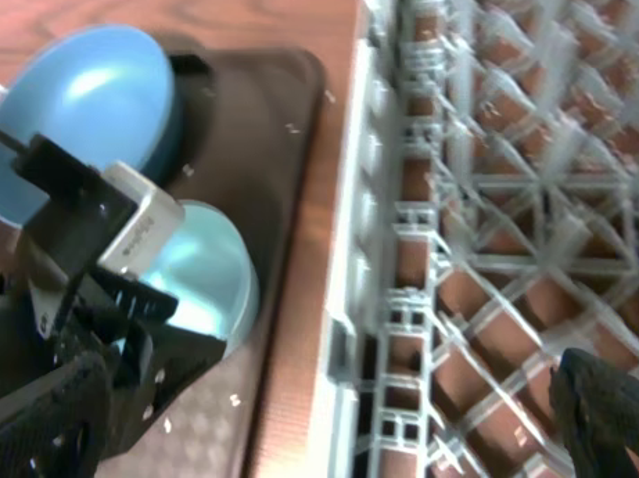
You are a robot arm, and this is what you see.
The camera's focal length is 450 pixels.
Input: With respect to the gripper, is the grey pegged dishwasher rack located at column 553, row 222 located on the left or on the right?
Output: right
Input: After a 140 mm push forward along its pointing axis, is the end effector still shy of the grey pegged dishwasher rack located at column 553, row 222? Return a boolean.
Output: true
